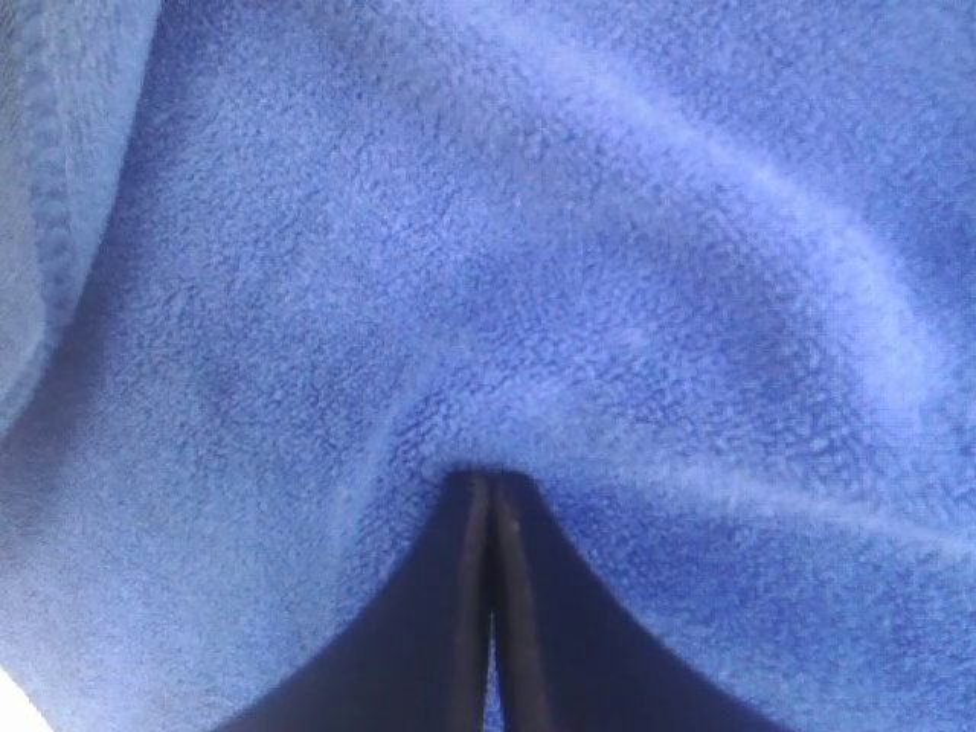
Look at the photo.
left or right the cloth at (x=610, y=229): right
